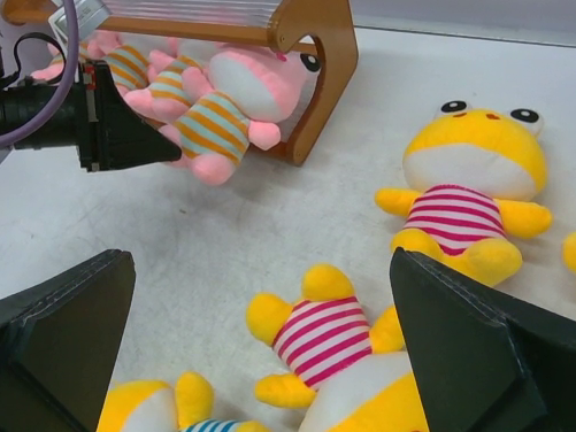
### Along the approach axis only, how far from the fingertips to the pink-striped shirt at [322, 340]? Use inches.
2.3 inches

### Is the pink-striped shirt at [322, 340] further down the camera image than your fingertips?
yes

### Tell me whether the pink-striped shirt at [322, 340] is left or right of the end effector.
right

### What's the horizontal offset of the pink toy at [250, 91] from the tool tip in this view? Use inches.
left: 0.4 inches

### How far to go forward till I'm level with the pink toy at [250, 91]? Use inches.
11.9 inches

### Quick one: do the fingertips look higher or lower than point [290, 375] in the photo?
higher

